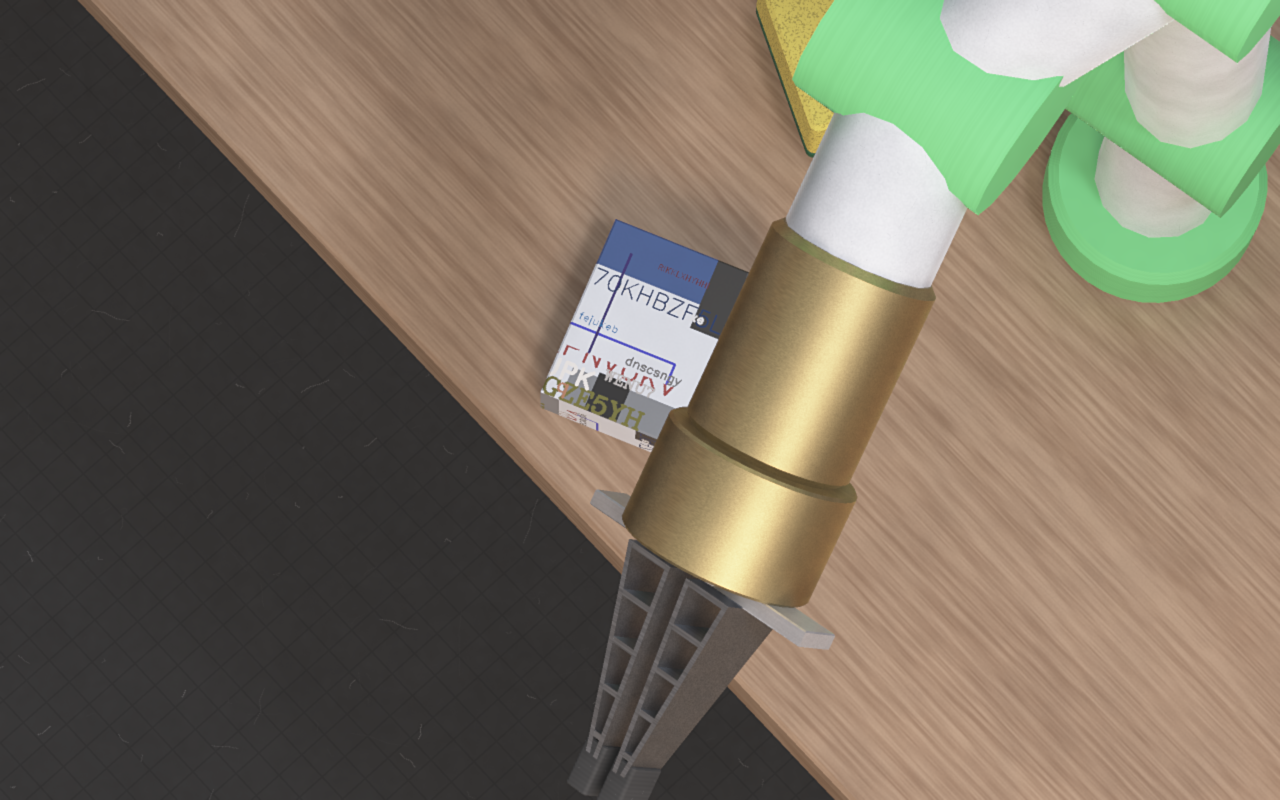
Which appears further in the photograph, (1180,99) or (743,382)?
(1180,99)

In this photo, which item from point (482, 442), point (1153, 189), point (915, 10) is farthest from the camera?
point (482, 442)

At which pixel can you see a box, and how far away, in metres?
(640, 335), 2.040 metres

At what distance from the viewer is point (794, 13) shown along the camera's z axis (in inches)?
81.24

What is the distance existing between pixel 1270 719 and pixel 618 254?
33.0 cm

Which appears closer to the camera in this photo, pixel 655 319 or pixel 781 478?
pixel 781 478

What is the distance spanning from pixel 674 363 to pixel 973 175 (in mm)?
434

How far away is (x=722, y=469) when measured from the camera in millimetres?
1643

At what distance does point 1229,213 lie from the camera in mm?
2049

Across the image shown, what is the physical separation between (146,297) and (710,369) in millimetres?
1429

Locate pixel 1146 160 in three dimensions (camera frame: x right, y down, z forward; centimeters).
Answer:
(19.8, -9.4, 193.4)

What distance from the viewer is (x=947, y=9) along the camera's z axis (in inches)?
63.46

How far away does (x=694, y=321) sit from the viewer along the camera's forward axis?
2.042 metres

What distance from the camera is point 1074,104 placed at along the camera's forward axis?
6.353 ft

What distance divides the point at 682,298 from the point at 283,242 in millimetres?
1045

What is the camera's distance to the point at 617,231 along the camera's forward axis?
2051 mm

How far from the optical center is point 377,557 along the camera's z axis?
301.1 centimetres

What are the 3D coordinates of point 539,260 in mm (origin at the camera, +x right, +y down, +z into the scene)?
(-42, -59, 2076)
